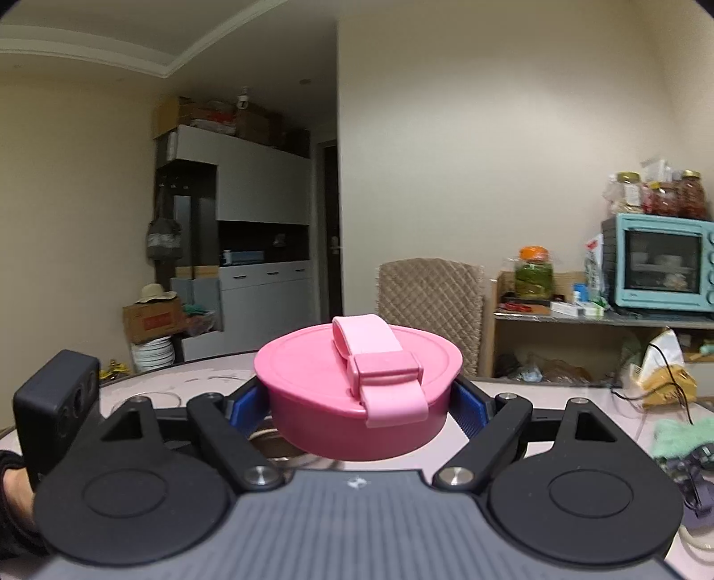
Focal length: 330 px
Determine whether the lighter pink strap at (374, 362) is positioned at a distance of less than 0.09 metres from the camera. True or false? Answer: False
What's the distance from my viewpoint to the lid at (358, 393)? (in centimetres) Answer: 10.7 centimetres
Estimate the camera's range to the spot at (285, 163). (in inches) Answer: 109.8 inches
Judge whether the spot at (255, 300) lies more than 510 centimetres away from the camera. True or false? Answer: False
